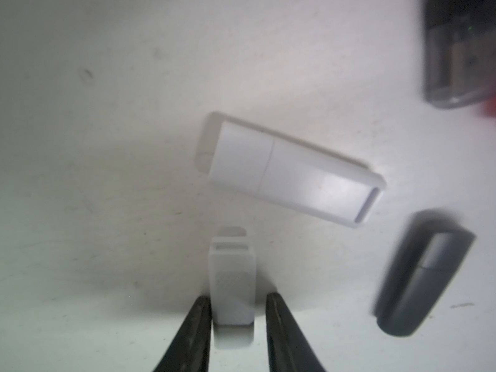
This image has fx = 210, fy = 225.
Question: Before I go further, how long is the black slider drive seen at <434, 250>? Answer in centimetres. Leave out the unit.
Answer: 5.2

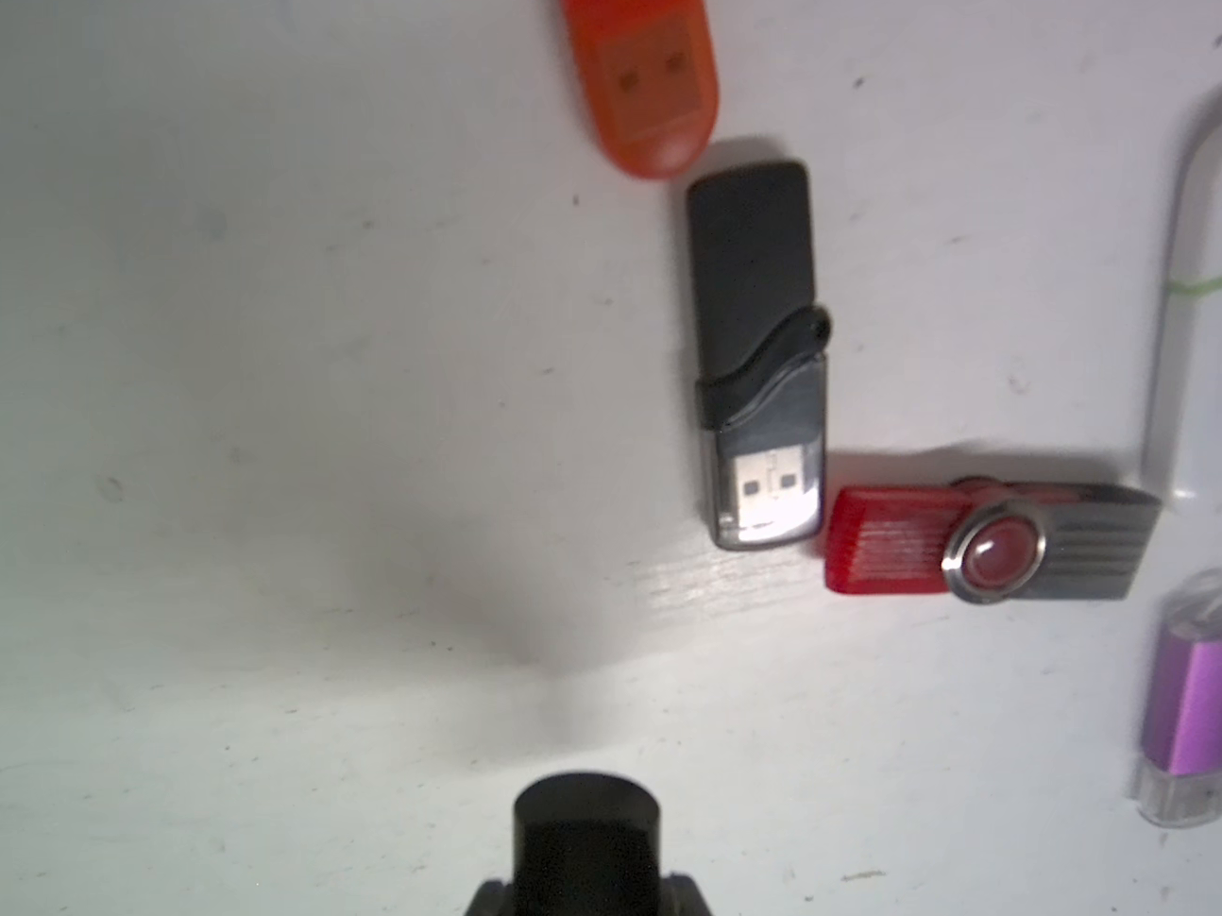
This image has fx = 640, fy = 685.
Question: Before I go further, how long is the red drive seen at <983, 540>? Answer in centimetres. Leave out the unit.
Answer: 5.4

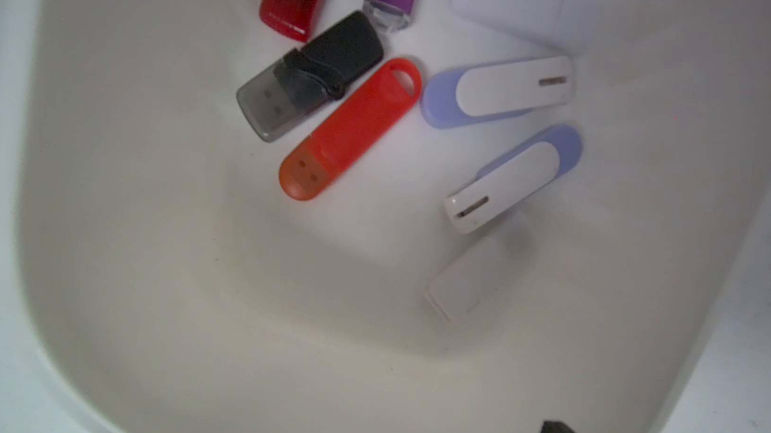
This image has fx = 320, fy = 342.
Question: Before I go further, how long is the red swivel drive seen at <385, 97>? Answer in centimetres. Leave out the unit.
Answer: 6.7

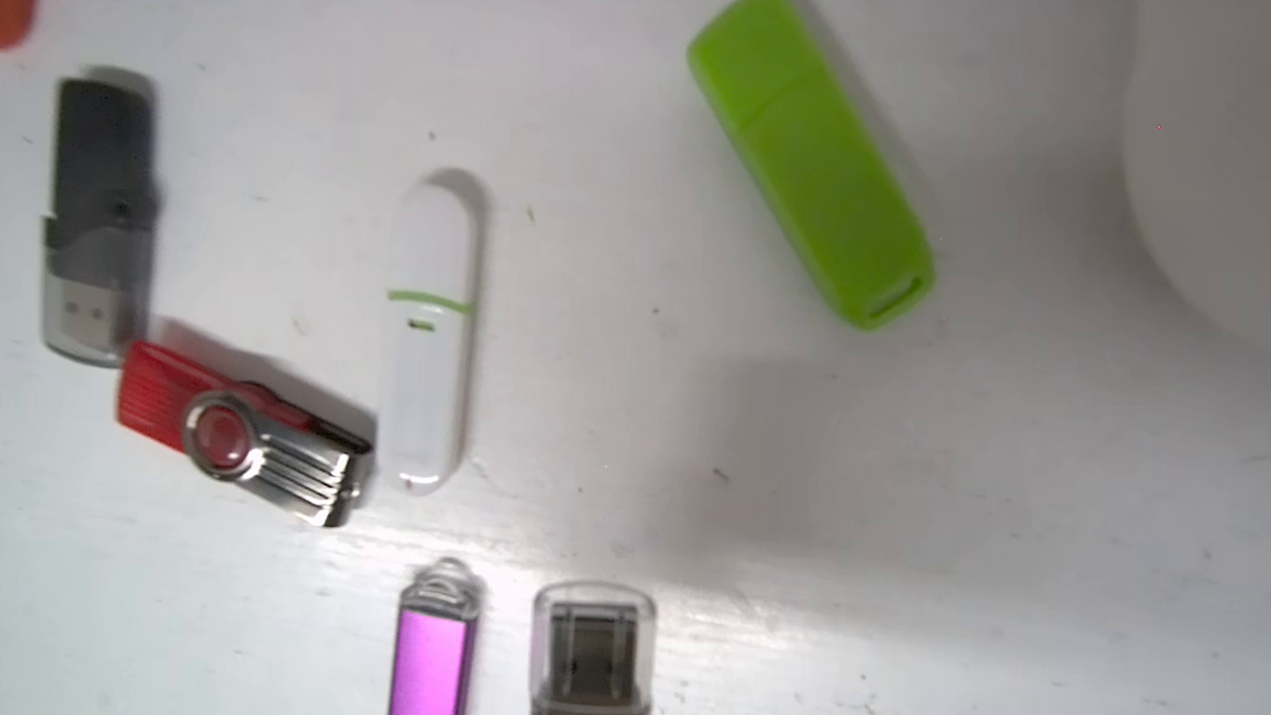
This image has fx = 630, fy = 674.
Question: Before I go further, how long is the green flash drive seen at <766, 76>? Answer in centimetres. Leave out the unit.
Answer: 5.7

